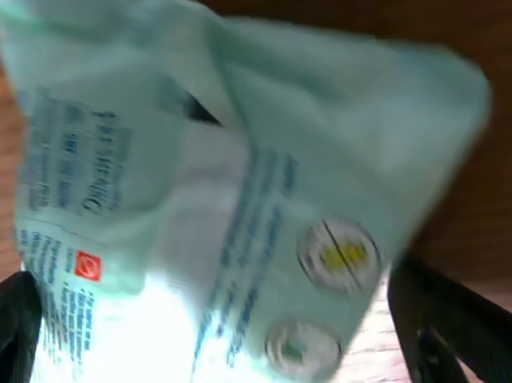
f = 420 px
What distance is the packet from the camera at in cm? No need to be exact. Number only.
8
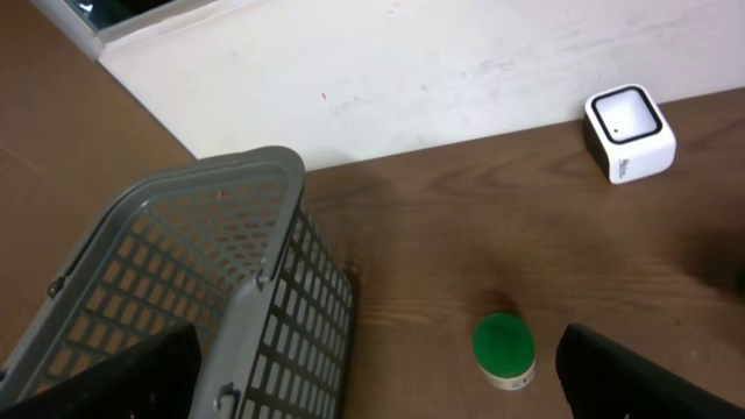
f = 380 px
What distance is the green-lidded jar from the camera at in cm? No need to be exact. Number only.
42
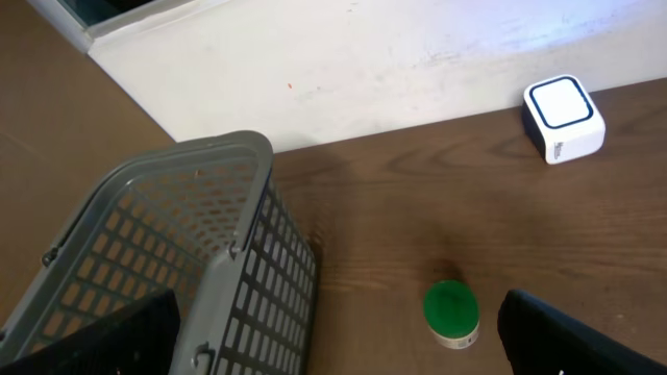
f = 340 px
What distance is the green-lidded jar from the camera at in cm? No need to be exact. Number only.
41
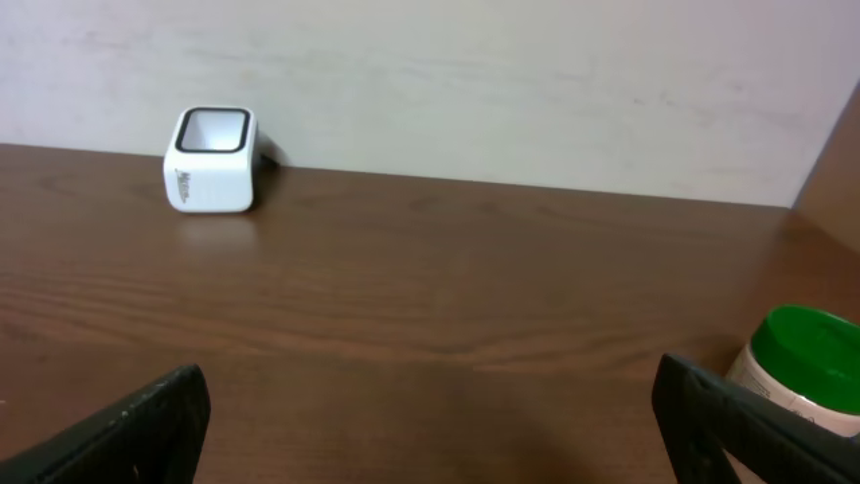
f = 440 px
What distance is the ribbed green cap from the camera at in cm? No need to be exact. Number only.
25
